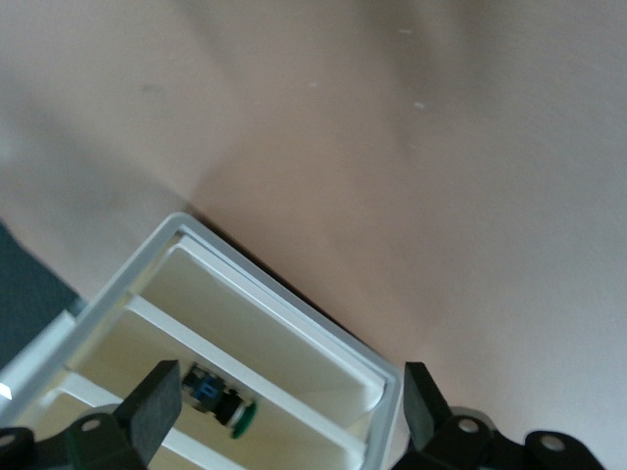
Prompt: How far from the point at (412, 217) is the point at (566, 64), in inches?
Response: I'd say 5 inches.

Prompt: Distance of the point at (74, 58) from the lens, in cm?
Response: I'd say 27 centimetres.

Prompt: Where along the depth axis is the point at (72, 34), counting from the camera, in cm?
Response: The camera is 25 centimetres from the point at (72, 34).

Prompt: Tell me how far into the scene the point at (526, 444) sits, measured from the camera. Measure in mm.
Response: About 97 millimetres.

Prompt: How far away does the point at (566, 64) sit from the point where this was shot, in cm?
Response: Roughly 15 centimetres from the viewpoint.

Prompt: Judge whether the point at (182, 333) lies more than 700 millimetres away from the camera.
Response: No.

